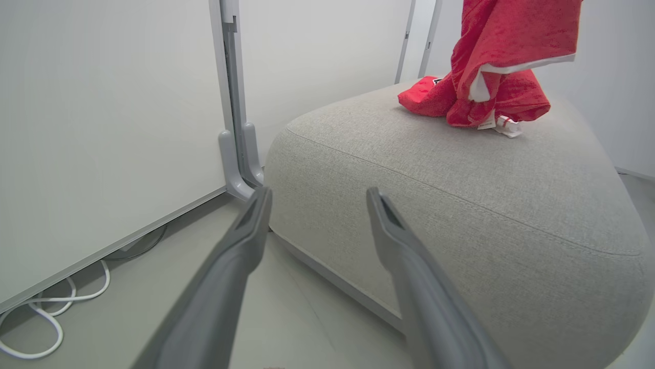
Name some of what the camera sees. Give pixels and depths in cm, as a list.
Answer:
- clothing (491, 66): 30.2 cm
- seat (460, 205): 28.8 cm
- white wall panel (102, 128): 42.9 cm

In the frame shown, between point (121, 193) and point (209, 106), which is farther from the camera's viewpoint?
point (209, 106)

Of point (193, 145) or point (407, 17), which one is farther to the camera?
point (407, 17)

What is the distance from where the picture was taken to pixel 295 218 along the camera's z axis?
0.456m

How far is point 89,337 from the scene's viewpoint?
0.424m

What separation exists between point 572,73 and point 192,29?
134.7 centimetres

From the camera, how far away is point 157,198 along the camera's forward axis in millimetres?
559

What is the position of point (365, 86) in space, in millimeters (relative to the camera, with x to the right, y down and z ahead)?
(177, -425, 1174)

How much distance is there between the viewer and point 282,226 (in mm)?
496

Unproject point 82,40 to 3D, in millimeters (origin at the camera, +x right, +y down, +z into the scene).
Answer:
(-383, -213, 366)

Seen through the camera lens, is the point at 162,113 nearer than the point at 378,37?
Yes

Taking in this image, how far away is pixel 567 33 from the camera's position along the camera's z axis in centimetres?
26.3

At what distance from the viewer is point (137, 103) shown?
0.463 m

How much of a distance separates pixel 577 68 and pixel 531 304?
118.0 centimetres

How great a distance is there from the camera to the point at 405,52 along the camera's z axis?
1352 mm

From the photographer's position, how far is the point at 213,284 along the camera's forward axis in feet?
0.213

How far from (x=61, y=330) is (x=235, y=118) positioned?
1.851 ft

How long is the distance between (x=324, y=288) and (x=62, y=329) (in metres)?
0.501
